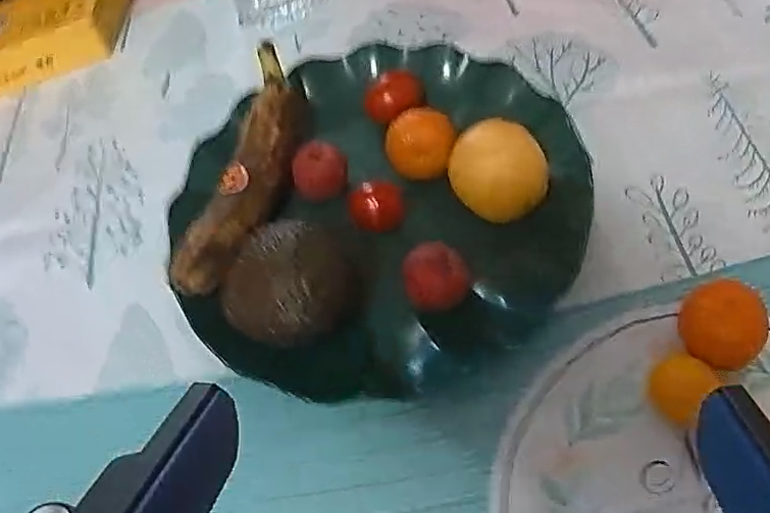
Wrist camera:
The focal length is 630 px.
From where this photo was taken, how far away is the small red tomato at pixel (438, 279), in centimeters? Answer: Maybe 30.0 cm.
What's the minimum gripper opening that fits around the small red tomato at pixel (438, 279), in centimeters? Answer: It measures about 3.2 cm.
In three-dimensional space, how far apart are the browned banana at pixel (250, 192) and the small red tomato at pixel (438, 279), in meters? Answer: 0.119 m or so.
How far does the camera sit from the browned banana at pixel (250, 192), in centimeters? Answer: I'd say 33.3 cm.
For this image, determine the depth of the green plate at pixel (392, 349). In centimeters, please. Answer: Estimated at 30.5 cm.
